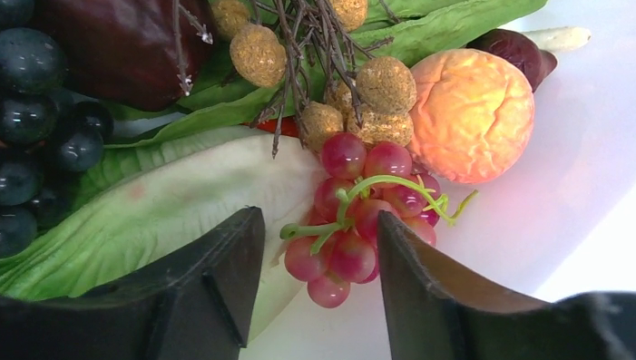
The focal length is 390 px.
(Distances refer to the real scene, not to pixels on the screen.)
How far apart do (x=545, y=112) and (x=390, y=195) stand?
13.3cm

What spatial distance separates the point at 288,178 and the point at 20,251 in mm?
96

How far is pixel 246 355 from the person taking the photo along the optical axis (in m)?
0.18

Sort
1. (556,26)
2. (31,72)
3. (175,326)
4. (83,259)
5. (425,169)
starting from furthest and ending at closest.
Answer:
(556,26) → (425,169) → (83,259) → (31,72) → (175,326)

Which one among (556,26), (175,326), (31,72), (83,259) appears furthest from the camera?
(556,26)

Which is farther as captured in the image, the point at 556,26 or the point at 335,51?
the point at 556,26

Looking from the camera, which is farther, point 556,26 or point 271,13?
point 556,26

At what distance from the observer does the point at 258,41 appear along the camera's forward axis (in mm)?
142

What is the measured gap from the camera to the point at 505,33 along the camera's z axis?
8.35 inches

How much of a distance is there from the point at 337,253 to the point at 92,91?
0.354ft

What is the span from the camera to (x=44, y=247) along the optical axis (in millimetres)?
139

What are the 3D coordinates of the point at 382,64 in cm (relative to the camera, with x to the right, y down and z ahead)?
(2.3, -4.0, 13.6)

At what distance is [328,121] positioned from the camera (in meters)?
0.16

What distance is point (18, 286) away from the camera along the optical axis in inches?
5.19

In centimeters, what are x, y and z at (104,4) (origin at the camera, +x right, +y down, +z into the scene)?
(-6.7, -5.5, 12.3)

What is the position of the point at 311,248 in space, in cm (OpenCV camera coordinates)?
(-0.2, 2.5, 14.4)

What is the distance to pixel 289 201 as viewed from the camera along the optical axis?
158 mm

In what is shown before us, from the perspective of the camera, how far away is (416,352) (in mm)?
73

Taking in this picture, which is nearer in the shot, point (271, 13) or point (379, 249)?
point (379, 249)

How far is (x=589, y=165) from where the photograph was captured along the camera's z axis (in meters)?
0.18

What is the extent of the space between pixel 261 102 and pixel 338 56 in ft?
0.12

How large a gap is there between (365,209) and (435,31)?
4.19 inches

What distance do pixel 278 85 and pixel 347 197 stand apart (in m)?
0.06
